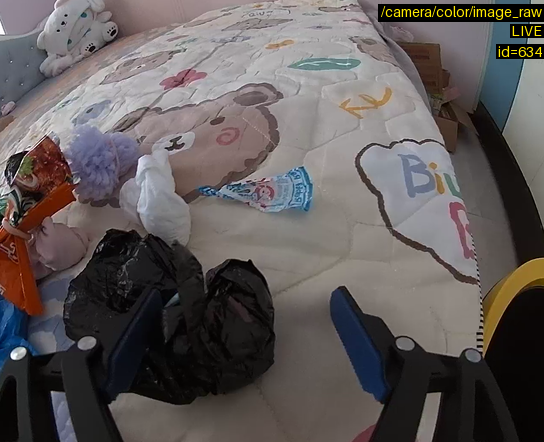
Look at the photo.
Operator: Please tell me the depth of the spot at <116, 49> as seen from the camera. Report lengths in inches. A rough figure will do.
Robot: About 42 inches.
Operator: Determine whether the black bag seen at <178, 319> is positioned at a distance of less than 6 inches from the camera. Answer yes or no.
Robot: Yes.
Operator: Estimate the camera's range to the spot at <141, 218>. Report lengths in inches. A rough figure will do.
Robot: About 6 inches.
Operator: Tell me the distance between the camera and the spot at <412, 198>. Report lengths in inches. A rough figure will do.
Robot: About 7 inches.
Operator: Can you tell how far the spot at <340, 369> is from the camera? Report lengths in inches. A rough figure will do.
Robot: About 4 inches.
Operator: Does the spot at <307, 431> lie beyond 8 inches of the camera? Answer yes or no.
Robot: No.
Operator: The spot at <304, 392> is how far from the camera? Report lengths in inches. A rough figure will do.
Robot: About 4 inches.
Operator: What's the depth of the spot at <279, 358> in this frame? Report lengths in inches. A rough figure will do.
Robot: About 4 inches.
